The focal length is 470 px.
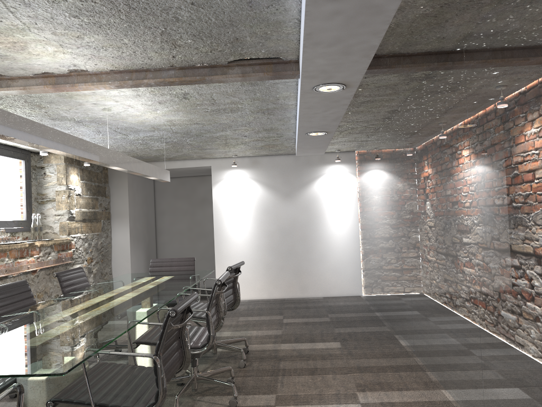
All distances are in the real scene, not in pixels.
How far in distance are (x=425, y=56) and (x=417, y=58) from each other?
5 cm

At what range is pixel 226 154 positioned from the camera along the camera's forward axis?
266 inches

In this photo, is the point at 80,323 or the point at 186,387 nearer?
the point at 80,323

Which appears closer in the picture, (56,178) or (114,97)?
(114,97)

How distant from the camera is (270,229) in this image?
23.1ft

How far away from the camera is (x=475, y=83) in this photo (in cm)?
245

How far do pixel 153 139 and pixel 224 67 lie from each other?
2654mm

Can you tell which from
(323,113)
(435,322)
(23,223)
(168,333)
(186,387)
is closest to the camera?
(168,333)

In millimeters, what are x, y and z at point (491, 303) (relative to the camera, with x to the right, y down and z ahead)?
(1112, 506, 2367)

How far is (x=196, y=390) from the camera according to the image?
3198 mm

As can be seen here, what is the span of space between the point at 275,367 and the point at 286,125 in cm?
236

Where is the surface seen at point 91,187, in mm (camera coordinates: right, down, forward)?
(-2494, -217, 6515)

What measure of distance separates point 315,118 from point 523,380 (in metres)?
2.45

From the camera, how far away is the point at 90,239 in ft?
20.9

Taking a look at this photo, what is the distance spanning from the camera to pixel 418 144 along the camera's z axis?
356 cm

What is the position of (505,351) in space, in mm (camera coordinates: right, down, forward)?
(1114, 700, 2228)

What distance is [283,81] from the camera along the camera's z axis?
128 inches

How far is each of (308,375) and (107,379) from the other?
173 centimetres

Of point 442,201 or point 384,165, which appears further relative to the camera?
point 384,165

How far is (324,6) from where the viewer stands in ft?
5.87

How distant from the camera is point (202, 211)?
8.47 m

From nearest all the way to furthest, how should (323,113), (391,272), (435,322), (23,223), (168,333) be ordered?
(168,333) < (435,322) < (323,113) < (391,272) < (23,223)

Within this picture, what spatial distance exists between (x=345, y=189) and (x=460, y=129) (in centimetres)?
433
